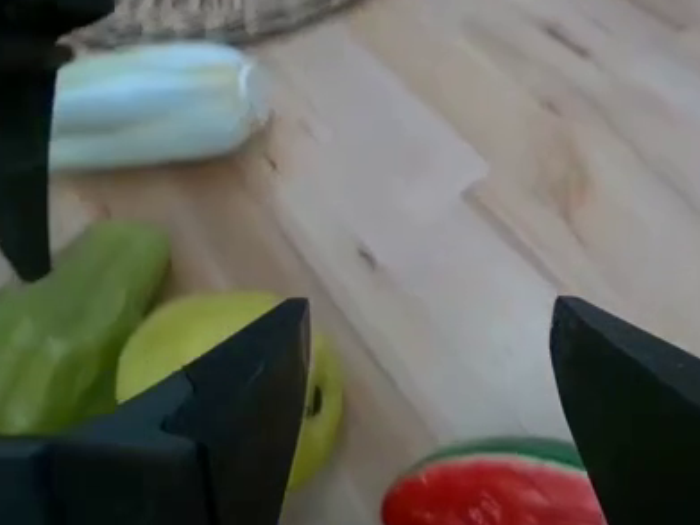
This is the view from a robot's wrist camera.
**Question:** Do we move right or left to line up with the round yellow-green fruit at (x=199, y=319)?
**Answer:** Left.

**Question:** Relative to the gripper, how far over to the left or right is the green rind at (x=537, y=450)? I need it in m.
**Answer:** 0.039 m to the right.

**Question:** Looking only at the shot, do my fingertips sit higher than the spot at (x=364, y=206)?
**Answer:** No.

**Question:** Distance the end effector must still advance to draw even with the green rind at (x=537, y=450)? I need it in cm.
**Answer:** 5.2 cm.

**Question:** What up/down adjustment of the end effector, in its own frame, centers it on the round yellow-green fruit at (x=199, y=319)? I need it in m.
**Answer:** 0.043 m down.

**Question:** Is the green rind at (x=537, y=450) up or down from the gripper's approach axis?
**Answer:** Down.

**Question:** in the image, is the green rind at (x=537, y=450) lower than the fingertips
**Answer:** Yes.

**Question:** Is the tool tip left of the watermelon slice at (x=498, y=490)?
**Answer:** Yes.

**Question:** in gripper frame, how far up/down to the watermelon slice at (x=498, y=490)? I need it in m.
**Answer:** 0.089 m down.

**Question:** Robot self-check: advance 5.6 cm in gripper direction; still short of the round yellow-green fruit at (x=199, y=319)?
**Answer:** Yes.

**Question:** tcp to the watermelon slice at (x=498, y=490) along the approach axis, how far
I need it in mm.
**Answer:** 47 mm.

